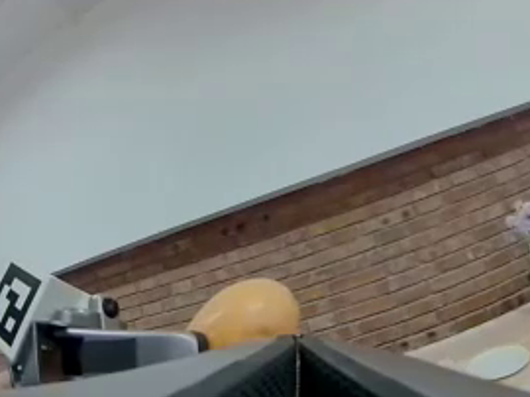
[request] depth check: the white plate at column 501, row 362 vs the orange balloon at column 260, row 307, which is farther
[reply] white plate
